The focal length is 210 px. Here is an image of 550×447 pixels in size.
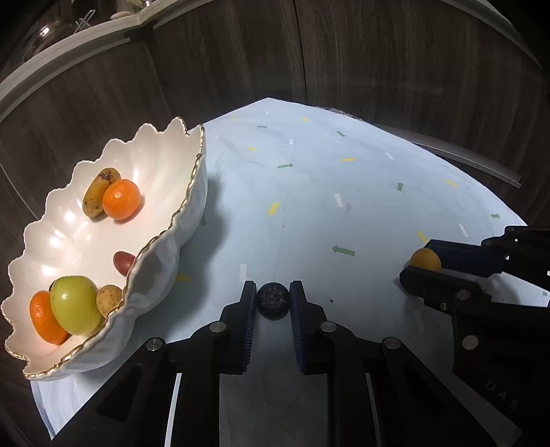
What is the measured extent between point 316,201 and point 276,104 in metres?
0.249

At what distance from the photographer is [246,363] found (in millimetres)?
68

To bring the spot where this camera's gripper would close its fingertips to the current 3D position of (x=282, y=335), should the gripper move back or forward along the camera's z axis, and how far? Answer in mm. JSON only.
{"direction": "back", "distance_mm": 19}

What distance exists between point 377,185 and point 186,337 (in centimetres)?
19.4

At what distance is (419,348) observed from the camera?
0.288 ft

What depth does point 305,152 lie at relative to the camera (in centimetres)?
21.7

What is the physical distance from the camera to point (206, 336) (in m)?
0.070

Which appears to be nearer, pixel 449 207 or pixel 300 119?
pixel 449 207

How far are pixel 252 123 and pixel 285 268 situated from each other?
0.811 ft

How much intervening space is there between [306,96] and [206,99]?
0.796ft

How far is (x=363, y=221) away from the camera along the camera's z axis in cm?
15.1

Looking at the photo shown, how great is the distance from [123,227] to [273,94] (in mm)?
376

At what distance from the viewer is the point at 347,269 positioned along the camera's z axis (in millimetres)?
130

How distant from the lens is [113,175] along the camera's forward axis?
181mm

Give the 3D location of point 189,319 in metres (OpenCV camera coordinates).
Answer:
(-0.055, 0.056, 0.124)

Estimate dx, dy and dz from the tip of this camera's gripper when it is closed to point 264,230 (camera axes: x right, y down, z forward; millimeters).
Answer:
(-6, -38, 31)

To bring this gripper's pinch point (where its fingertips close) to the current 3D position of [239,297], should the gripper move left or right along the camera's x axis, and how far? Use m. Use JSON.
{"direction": "left", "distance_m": 0.021}

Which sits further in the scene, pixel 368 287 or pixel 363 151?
pixel 363 151

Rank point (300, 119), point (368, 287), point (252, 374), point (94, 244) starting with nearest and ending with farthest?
point (252, 374) → point (368, 287) → point (94, 244) → point (300, 119)

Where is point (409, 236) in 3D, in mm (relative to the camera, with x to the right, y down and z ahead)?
(103, 2, 135)

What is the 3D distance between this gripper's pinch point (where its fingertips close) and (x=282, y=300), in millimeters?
17

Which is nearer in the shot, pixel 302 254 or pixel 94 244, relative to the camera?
pixel 302 254

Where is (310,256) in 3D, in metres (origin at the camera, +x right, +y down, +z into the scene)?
(0.026, 0.015, 0.141)

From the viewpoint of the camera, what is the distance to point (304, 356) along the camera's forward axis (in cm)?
6.9

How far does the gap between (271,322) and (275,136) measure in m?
0.223

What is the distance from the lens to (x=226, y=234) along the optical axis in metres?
0.164

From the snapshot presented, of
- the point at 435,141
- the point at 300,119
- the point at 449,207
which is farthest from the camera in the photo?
the point at 435,141
